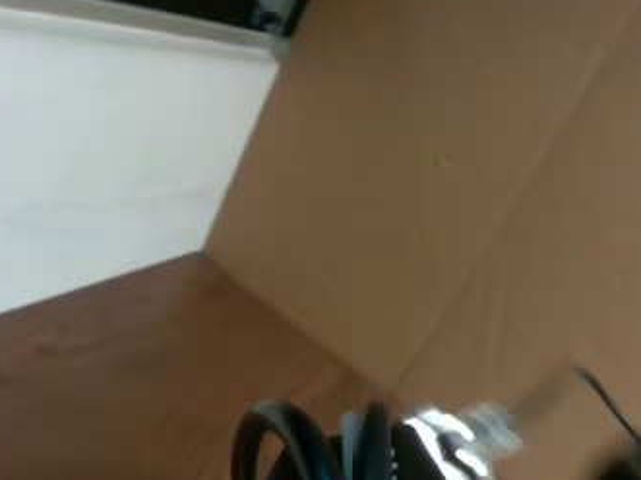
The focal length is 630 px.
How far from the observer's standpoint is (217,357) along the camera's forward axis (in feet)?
2.942

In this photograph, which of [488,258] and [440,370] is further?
[440,370]

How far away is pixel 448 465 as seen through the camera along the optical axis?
0.321 m

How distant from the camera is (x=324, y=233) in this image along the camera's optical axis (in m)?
0.996

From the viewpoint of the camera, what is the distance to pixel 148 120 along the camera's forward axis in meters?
0.791

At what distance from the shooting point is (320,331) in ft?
3.404

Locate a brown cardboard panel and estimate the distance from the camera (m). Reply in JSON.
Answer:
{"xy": [605, 179], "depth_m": 0.791}

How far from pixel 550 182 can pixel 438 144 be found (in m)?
0.163

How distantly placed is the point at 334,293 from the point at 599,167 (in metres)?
0.441

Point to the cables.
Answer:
(314, 469)

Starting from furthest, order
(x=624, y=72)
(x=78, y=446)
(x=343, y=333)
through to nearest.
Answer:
1. (x=343, y=333)
2. (x=624, y=72)
3. (x=78, y=446)

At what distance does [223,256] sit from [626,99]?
67.2 cm

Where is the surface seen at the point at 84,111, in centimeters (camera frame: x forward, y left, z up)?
(69.4, 25.4, 14.0)

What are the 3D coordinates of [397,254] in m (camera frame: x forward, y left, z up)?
(0.945, -0.118, -0.022)

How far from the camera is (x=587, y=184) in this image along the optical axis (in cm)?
80.2

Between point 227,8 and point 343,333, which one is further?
point 343,333

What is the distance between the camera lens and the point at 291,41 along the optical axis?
95.4cm

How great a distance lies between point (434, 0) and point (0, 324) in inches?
26.95

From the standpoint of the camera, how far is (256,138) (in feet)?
3.338
